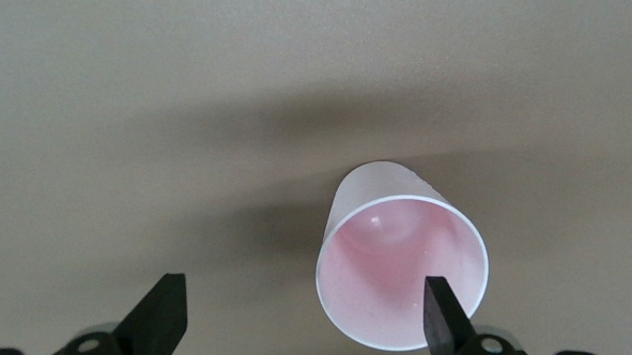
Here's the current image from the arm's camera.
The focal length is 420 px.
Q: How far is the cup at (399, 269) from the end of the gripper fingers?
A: Approximately 3.4 inches.
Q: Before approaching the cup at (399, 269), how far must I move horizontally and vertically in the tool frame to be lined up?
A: Right by 1.9 inches / down by 0.9 inches.
